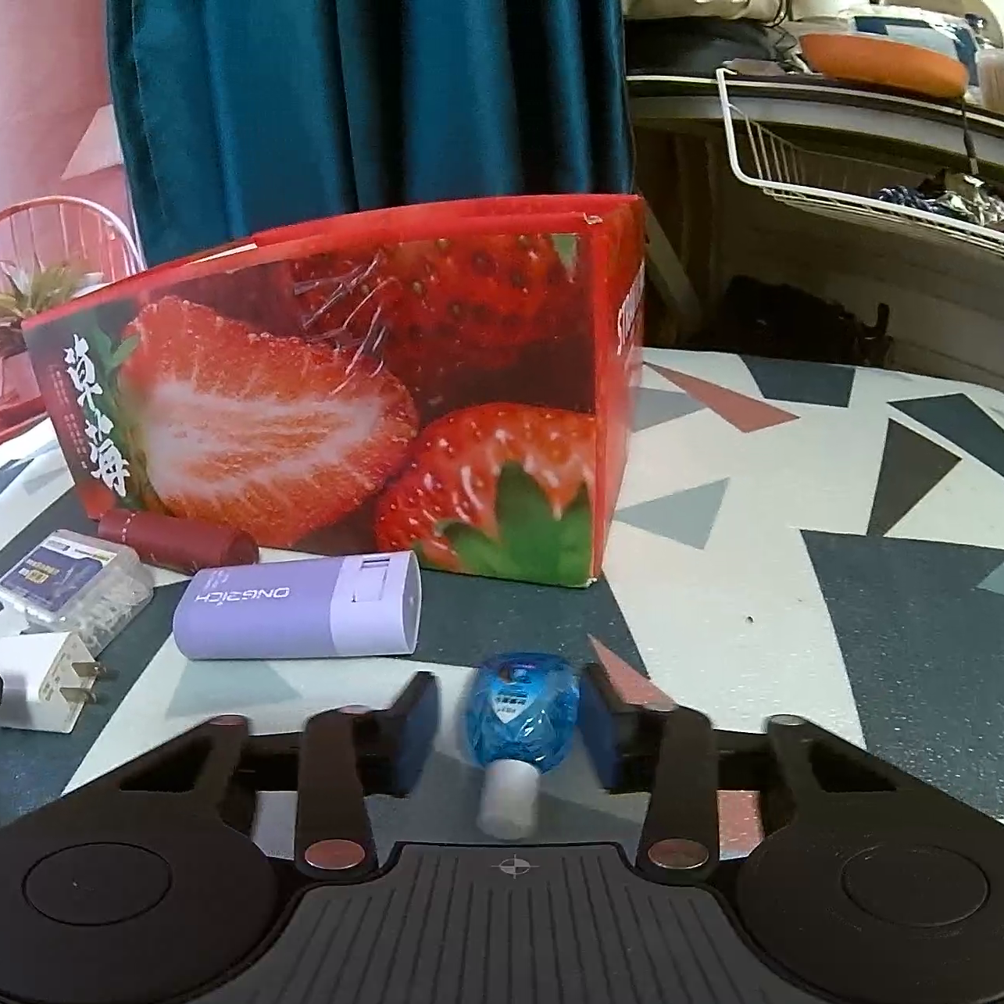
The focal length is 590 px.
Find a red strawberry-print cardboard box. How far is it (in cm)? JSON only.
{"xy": [419, 379], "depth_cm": 18.1}
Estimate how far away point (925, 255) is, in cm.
67.6
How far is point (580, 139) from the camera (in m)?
0.42
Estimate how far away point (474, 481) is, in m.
0.20
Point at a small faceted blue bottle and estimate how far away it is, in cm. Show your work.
Position in the image: (524, 696)
Edges: (467, 746), (569, 746)
Apparent size = 569 - 467 = 102 px
True size ≈ 2.7 cm
Distance = focal length · true size / apparent size = 590 · 2.7 / 102 = 15.6 cm
